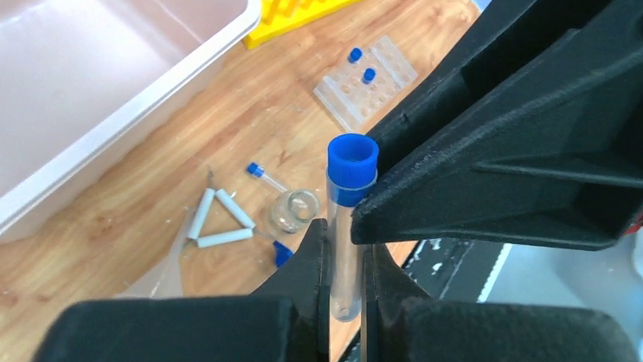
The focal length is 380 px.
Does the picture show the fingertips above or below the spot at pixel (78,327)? Above.
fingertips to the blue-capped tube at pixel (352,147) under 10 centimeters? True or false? True.
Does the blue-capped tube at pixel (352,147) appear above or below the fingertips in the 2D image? Above.
